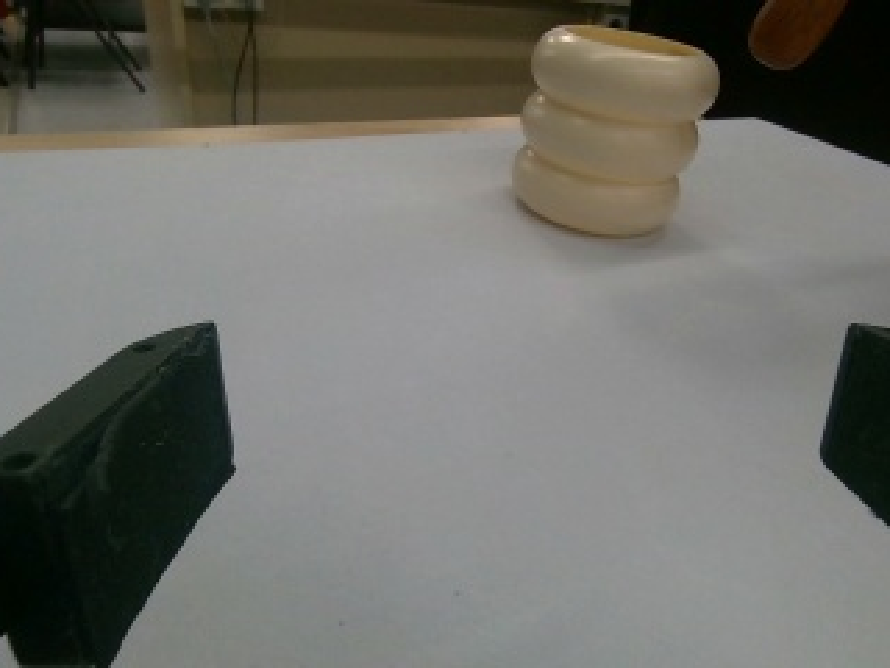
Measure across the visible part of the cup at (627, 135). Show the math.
True span ~ 10.1 cm
Opposite edges: (520, 114), (697, 149)
Apparent span = sqrt((697 - 520)**2 + (149 - 114)**2) = 180 px
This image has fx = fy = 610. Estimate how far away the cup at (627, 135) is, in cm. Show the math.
Depth = focal length * true span / apparent span = 610 * 10.1 / 180 = 34.2 cm
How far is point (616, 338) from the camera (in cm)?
26.6
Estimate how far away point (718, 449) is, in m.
0.214
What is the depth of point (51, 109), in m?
2.504
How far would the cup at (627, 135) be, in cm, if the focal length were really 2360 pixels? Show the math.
Depth = focal length * true span / apparent span = 2360 * 10.1 / 180 = 132.4 cm
